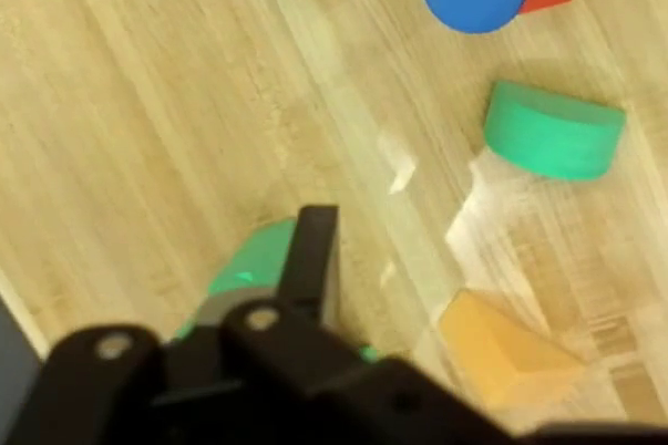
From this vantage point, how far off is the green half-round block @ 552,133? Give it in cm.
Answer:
About 46.6cm.
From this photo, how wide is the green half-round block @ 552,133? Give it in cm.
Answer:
About 4.9cm.
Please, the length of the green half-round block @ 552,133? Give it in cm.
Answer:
About 7.8cm.
